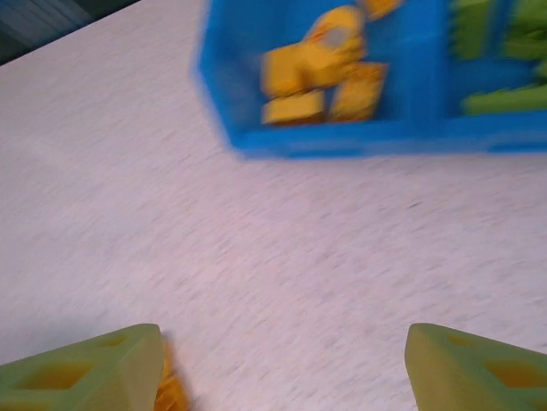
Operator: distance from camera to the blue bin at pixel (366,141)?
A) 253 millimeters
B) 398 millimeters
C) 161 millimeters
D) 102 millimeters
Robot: A
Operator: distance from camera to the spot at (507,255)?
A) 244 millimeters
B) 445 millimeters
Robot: A
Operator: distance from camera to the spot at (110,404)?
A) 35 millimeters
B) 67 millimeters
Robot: B
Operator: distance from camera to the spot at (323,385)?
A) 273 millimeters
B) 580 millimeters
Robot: A
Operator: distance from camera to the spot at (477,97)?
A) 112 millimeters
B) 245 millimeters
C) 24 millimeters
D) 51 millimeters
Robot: B
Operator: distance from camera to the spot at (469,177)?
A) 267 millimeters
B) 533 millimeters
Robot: A
